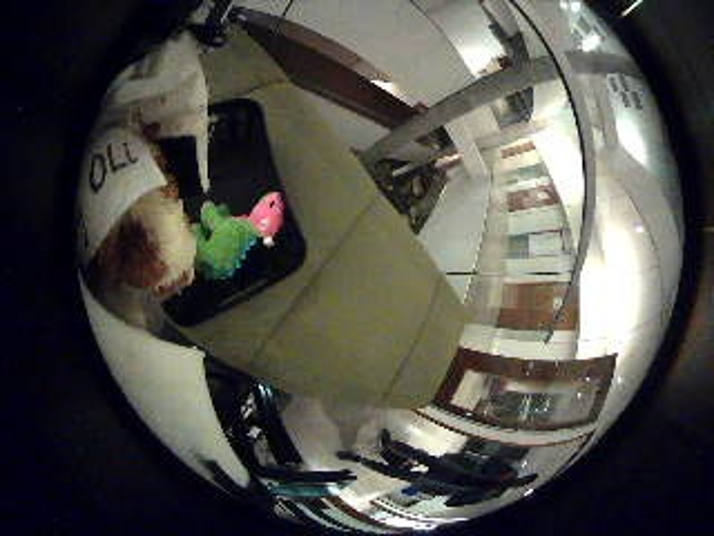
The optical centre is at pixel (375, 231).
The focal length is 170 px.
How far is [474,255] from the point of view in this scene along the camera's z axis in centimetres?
272.2

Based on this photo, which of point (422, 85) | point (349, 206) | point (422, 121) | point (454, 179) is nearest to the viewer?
point (349, 206)

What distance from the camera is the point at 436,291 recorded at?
82.3 centimetres

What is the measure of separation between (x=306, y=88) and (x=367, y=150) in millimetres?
2771

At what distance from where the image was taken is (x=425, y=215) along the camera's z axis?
5.143m

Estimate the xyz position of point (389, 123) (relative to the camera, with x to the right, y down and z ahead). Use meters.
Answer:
(0.343, -3.207, 4.621)

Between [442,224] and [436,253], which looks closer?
[436,253]

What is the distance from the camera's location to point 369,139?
490.0 cm

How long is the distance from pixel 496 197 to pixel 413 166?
10.238ft

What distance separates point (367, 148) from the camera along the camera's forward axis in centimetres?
533.7

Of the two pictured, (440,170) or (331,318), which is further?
(440,170)

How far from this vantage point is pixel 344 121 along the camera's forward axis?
4005 mm

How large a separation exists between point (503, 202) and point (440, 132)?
3.312m

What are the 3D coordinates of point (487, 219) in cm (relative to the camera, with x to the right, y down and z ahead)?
(231.3, -18.3, 315.4)

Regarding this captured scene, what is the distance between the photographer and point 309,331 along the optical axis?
40.2 cm

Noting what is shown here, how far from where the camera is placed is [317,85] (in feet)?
10.349

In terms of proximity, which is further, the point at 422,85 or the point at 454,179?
the point at 454,179

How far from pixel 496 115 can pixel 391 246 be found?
6.158 meters

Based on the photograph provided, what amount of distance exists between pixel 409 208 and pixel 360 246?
5266 millimetres

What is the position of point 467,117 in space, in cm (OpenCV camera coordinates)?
(271.5, -338.5, 411.0)

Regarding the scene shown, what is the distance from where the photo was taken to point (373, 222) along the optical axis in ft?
1.975

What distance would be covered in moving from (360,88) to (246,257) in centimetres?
540.3

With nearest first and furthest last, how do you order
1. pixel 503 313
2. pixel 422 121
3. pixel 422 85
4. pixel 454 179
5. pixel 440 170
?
pixel 503 313 → pixel 422 85 → pixel 422 121 → pixel 454 179 → pixel 440 170
